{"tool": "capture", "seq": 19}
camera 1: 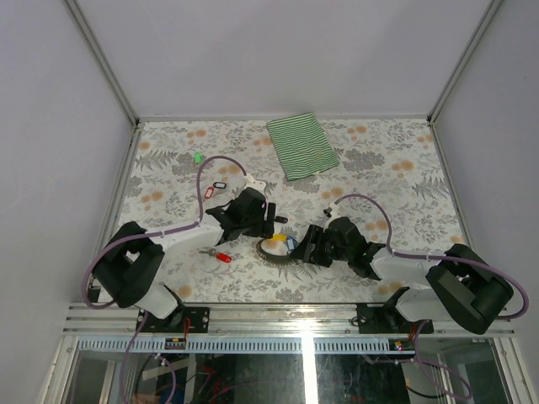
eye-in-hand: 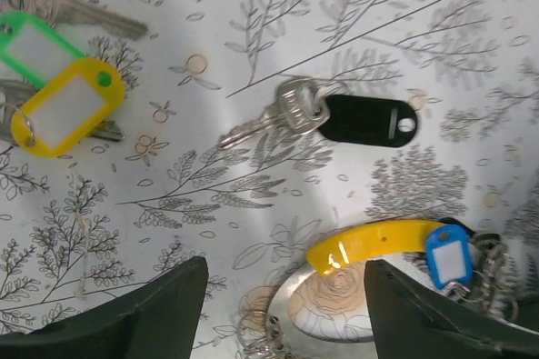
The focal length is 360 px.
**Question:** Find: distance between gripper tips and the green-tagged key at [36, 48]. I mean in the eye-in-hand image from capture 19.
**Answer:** The gap is 13.1 cm.

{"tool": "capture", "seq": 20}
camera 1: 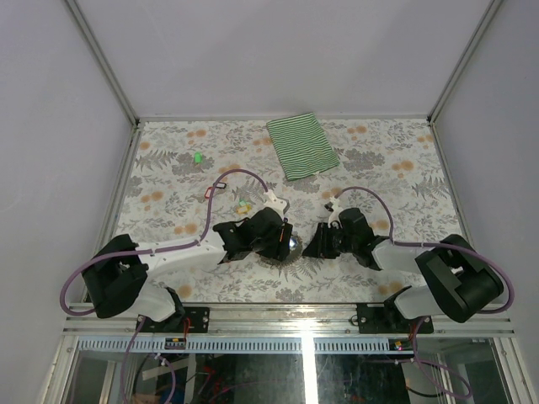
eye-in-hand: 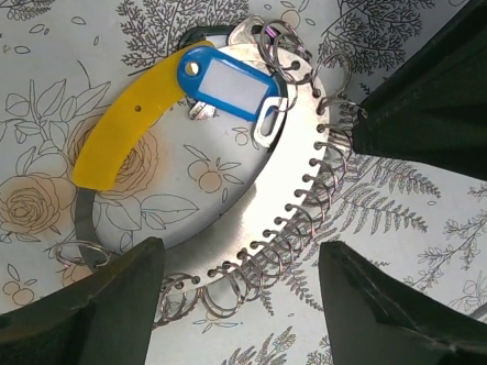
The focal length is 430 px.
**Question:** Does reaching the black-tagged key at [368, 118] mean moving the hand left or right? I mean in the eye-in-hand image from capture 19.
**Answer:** Easy: right.

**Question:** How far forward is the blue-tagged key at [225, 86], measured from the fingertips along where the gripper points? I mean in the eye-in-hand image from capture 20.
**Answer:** 7.1 cm in the pointing direction.

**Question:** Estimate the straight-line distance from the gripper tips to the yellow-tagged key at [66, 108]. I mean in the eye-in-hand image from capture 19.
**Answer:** Approximately 11.0 cm.

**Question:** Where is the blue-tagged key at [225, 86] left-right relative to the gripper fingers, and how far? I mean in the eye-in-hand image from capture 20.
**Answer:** 0.6 cm left, more or less.

